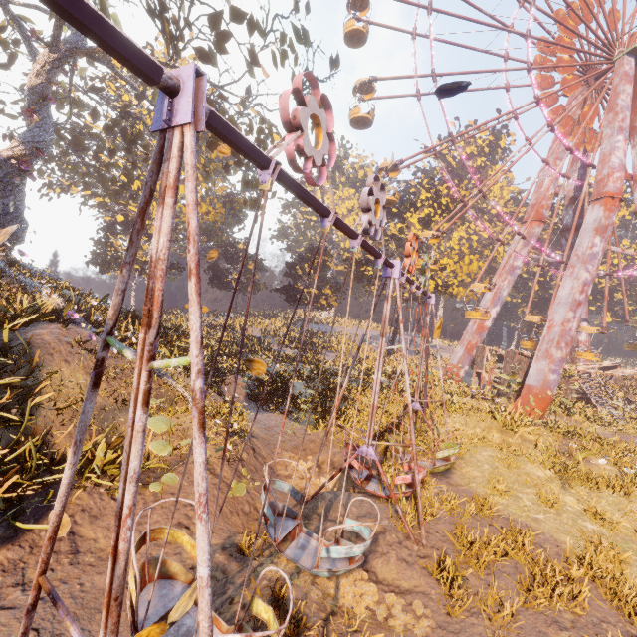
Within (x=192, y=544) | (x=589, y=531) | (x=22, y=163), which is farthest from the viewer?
(x=22, y=163)

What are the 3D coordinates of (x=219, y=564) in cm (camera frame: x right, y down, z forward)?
(-192, 477, 617)

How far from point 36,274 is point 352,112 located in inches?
783

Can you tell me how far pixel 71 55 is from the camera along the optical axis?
48.7 ft

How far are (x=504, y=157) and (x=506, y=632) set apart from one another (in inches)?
2603

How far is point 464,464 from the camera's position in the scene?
11.8 meters

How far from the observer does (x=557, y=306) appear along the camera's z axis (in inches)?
837

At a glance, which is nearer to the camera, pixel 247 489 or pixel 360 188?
pixel 247 489

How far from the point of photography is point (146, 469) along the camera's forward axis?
26.0 ft

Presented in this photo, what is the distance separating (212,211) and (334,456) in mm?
32843

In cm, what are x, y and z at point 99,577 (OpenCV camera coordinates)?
(-383, 453, 556)

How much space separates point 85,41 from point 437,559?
24.8 metres

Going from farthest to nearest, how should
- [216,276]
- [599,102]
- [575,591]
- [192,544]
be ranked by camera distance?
[216,276], [599,102], [575,591], [192,544]

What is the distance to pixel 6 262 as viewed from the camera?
39.9 feet

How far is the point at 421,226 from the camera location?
3319 centimetres

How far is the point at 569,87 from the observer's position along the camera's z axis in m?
24.1

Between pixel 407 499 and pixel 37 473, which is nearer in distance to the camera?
pixel 37 473

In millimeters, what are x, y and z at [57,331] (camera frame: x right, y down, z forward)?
(-7402, 381, 9023)

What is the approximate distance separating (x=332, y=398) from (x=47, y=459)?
551 inches

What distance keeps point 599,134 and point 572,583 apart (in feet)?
103

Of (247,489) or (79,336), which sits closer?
(247,489)

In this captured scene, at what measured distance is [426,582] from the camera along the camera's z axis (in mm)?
6195

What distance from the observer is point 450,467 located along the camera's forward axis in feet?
37.9
